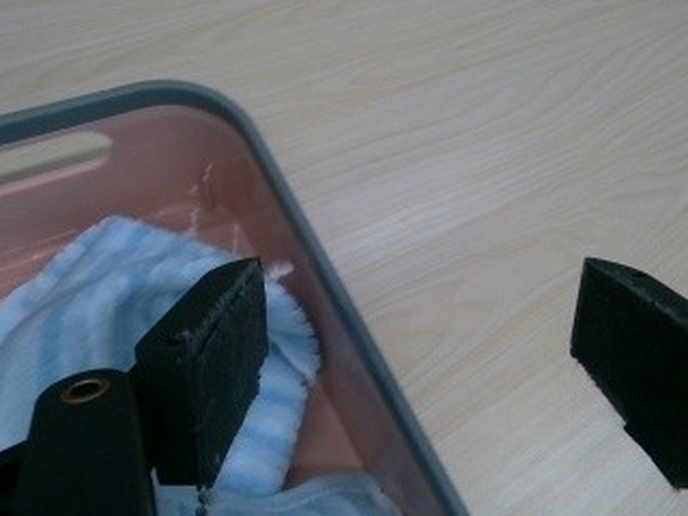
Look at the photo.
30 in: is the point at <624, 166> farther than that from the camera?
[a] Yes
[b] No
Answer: b
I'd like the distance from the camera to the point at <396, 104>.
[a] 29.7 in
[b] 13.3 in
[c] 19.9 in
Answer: b
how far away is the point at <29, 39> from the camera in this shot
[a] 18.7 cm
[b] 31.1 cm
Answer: b
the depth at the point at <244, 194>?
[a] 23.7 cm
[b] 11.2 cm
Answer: a
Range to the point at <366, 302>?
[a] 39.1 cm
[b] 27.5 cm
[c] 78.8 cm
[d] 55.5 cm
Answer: b
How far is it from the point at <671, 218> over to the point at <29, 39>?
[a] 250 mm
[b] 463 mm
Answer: b
